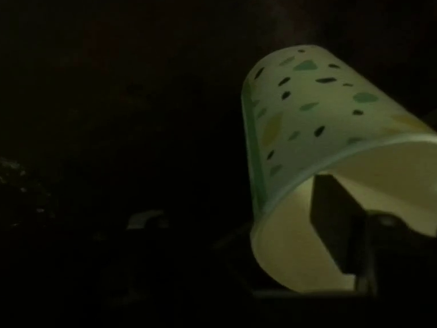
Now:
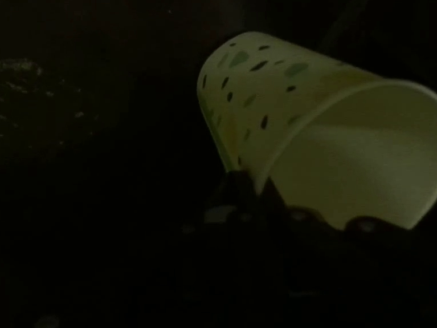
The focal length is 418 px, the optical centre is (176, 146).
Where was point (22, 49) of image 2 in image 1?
[16, 155]
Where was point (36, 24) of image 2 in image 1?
[36, 143]
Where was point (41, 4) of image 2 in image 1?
[47, 132]
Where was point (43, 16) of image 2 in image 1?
[44, 139]
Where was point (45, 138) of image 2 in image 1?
[3, 218]
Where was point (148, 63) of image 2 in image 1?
[112, 194]
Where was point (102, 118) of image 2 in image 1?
[58, 218]
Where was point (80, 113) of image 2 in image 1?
[41, 210]
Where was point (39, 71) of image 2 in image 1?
[22, 173]
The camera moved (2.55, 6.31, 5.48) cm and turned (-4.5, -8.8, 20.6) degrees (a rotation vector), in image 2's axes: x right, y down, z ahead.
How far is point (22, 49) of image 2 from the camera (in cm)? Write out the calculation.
Match in image 1: (16, 155)
Lens distortion: small
With the camera's turn undone = (16, 155) rotated by (4.5, 8.8, -20.6) degrees = (92, 165)
Shift in y = 165 - 49 = 116 px
Pixels from centre = 165 - 146 = 19 px
Depth = (focal length * move down - pixels from centre * move ahead) / shift = (418 * 6.31 - 19 * 5.48) / 116 = (2637.58 - 104.12) / 116 = 2533.46 / 116 = 21.8 cm
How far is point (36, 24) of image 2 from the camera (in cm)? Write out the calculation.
Match in image 1: (36, 143)
Lens distortion: small
With the camera's turn undone = (36, 143) rotated by (4.5, 8.8, -20.6) degrees = (105, 148)
Shift in y = 148 - 24 = 124 px
Pixels from centre = 148 - 146 = 2 px
Depth = (focal length * move down - pixels from centre * move ahead) / shift = (418 * 6.31 - 2 * 5.48) / 124 = (2637.58 - 10.96) / 124 = 2626.62 / 124 = 21.2 cm
